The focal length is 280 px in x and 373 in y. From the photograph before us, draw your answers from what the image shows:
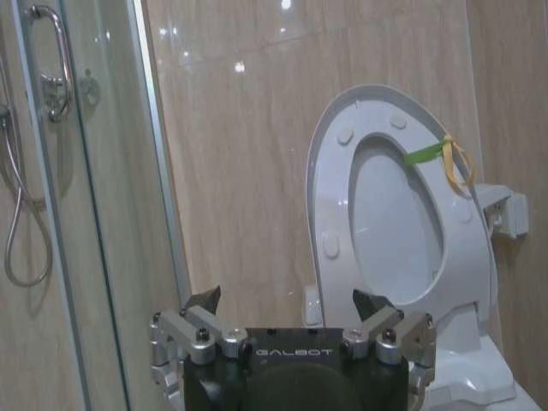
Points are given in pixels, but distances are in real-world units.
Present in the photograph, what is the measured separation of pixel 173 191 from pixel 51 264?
1.549 ft

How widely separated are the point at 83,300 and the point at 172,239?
390 millimetres

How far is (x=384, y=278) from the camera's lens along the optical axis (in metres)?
0.681

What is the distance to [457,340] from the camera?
0.632 metres

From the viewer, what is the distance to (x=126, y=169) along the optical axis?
0.772m

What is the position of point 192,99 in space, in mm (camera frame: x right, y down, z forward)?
(-289, -286, 967)

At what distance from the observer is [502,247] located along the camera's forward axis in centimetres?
94.2

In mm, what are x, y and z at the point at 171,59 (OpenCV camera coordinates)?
(-360, -390, 964)

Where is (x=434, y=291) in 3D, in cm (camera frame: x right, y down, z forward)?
(35.5, 13.7, 61.6)

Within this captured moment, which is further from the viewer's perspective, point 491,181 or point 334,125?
point 491,181

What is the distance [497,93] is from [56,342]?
161.1 cm

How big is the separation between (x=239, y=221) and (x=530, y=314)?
3.175ft

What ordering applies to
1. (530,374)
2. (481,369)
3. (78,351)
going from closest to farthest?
(78,351)
(481,369)
(530,374)

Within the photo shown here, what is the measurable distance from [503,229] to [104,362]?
113.4 centimetres

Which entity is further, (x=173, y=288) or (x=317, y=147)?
(x=173, y=288)

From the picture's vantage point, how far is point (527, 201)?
2.728 ft

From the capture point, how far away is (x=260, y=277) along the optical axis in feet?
3.182

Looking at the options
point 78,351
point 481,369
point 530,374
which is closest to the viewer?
point 78,351

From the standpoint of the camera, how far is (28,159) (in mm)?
968

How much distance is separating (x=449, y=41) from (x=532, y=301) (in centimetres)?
69.2

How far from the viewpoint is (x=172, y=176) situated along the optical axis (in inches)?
38.35

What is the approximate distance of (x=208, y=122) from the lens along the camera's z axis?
0.968 metres

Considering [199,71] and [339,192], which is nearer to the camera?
[339,192]
